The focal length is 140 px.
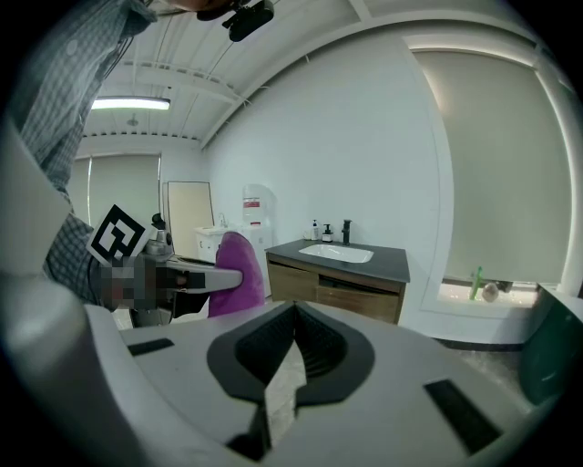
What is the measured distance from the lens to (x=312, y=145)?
1119mm

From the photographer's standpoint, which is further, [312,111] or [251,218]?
[251,218]

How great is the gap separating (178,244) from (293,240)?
103.34 inches

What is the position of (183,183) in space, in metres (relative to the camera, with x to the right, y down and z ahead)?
(-2.452, -1.120, 2.529)

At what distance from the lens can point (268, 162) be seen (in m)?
1.505

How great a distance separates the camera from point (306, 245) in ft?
3.407

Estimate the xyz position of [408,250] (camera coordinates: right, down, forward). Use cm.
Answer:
(79.9, 11.7, 77.6)

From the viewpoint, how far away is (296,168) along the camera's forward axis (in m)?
1.270

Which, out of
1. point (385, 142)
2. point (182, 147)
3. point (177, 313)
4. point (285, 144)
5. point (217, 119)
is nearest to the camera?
point (177, 313)

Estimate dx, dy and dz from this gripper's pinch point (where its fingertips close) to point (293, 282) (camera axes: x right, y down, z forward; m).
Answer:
(0.017, 0.249, 0.714)

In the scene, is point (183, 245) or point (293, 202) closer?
point (293, 202)

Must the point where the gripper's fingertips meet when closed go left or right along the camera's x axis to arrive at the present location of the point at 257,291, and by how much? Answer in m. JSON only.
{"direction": "left", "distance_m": 0.046}

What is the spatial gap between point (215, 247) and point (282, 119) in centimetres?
183.7

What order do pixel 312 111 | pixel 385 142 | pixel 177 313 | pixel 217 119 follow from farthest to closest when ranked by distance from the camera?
1. pixel 217 119
2. pixel 312 111
3. pixel 385 142
4. pixel 177 313

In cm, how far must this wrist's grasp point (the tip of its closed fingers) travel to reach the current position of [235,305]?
11.1

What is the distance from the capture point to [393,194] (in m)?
0.795

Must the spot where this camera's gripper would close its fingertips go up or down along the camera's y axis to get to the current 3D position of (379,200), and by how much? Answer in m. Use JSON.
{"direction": "up", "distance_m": 0.288}

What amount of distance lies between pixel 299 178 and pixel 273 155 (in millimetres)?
482

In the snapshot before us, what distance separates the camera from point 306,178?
1.216 m

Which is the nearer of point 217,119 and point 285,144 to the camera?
point 285,144

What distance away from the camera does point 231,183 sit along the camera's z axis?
82.76 inches

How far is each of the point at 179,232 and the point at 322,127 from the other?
3152 millimetres

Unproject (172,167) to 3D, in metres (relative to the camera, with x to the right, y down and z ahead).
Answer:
(-2.776, -1.534, 2.408)

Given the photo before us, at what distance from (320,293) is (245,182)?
1.765 m

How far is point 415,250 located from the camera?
2.442ft

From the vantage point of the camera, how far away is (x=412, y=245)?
0.758m

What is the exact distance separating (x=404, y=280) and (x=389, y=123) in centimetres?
104.3
